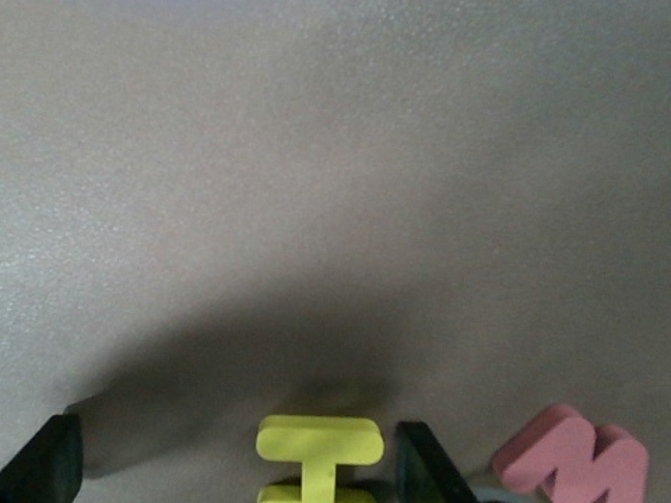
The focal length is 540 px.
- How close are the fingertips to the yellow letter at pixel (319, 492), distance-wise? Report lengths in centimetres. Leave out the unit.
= 3.6
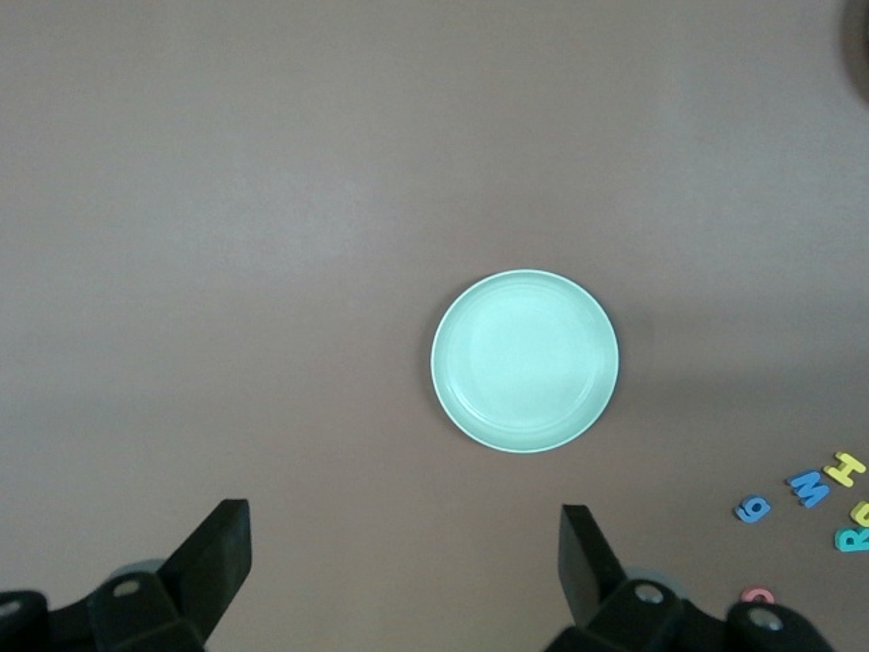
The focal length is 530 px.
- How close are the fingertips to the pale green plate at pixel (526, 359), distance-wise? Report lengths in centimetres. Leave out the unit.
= 43.4
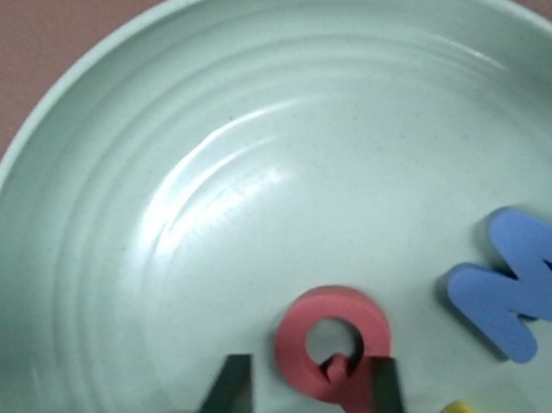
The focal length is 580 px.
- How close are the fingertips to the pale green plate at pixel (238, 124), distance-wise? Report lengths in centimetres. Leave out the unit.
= 8.3
